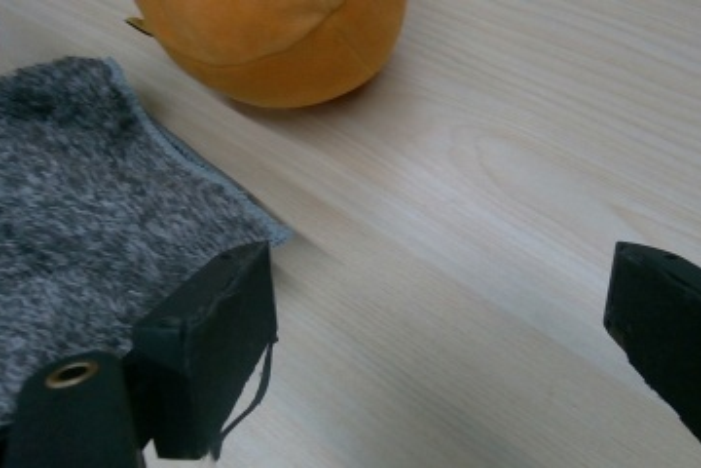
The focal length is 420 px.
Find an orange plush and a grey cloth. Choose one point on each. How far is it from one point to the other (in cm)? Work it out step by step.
Orange plush: pixel (283, 53), depth ≈ 16.5 cm
Grey cloth: pixel (117, 211), depth ≈ 16.4 cm
Offset in the image plane ≈ 8.9 cm
Depth offset = 16.5 - 16.4 = 0.1 cm
Distance = √(offset in the image plane² + depth offset²) = √(8.9² + 0.1²) = 8.9 cm
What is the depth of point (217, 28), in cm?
15.7
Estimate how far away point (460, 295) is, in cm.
17.6
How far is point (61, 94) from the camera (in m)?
0.194
